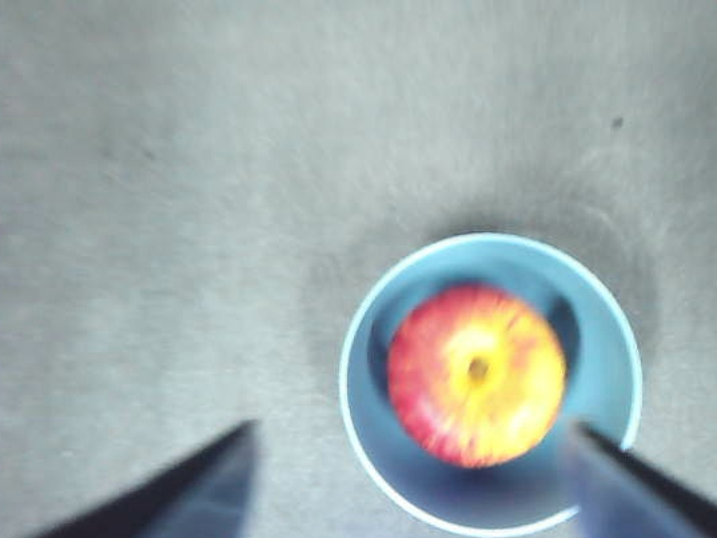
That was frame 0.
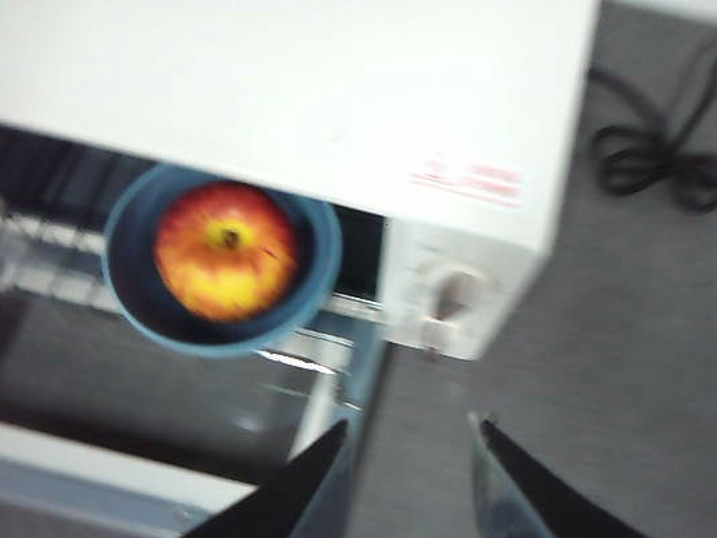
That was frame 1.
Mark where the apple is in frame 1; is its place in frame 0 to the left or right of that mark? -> right
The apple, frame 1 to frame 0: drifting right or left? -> right
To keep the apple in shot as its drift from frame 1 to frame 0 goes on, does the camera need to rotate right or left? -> right
